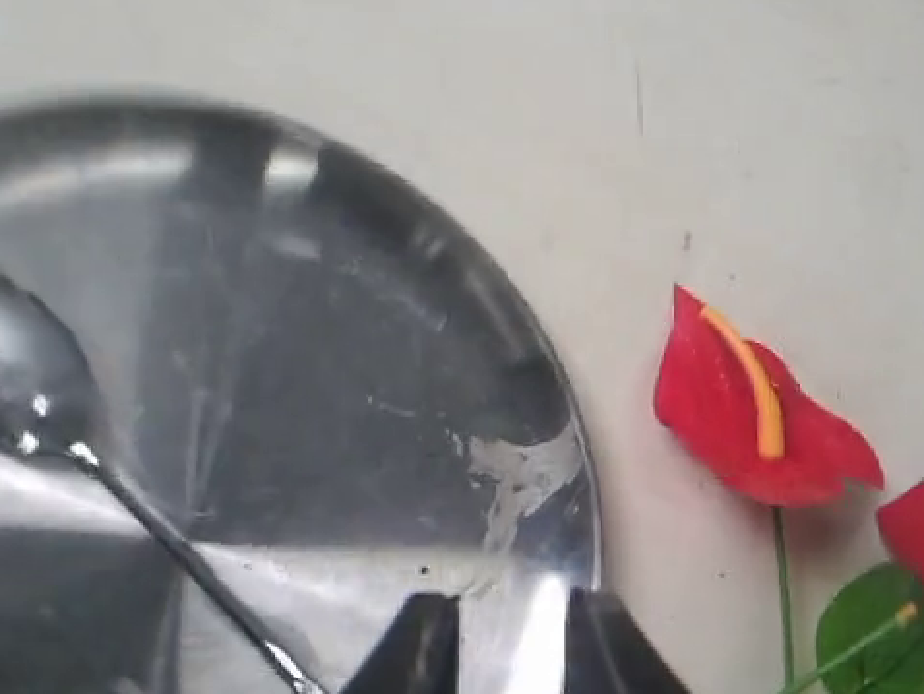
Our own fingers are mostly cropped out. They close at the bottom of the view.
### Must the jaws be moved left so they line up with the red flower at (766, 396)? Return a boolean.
false

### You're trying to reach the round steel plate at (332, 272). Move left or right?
left

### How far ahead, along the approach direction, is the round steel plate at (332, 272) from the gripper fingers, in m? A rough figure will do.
0.20 m

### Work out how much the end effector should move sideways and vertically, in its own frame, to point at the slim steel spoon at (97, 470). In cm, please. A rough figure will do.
12 cm to the left, then 4 cm down

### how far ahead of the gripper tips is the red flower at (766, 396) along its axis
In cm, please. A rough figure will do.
21 cm

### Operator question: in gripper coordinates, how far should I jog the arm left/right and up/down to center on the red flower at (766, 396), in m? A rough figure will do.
0.09 m to the right, then 0.04 m down

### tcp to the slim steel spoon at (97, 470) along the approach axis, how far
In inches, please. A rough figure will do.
6 in

